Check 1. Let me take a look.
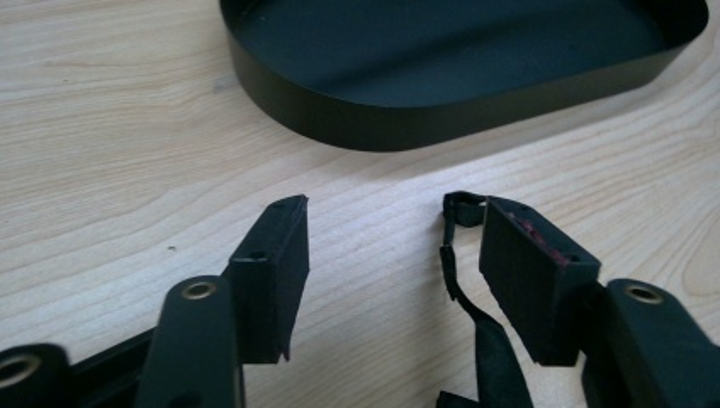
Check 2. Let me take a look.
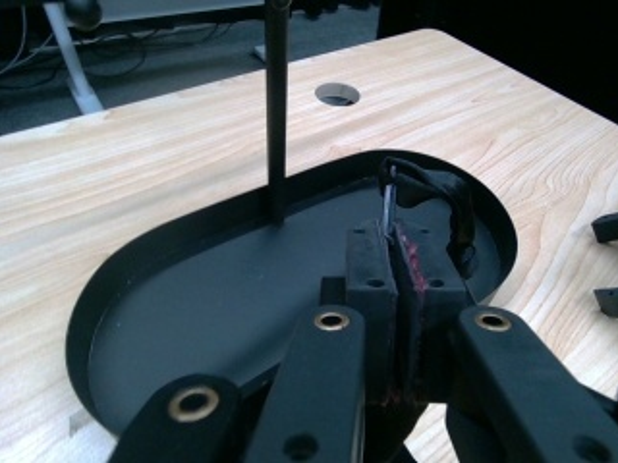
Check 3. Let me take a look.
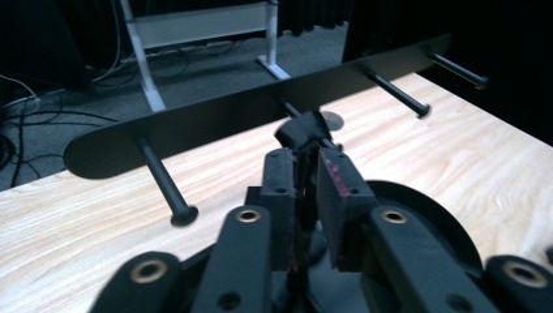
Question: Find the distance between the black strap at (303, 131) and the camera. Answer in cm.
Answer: around 10.7 cm

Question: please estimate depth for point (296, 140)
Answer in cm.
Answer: around 10.5 cm

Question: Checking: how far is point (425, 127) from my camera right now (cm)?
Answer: around 42.9 cm

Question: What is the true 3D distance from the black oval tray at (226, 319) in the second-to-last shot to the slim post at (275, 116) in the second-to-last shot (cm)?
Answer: around 12.7 cm

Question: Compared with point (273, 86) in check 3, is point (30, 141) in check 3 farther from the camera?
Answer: yes

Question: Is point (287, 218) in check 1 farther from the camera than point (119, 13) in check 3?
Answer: no

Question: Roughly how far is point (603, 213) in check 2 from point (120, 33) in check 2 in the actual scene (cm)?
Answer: around 191.5 cm

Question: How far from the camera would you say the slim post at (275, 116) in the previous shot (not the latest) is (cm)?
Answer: around 24.3 cm

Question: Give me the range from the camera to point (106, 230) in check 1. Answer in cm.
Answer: around 14.1 cm

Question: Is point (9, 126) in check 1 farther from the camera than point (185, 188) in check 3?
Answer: no

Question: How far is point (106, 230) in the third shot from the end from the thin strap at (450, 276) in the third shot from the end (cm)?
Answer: around 13.4 cm

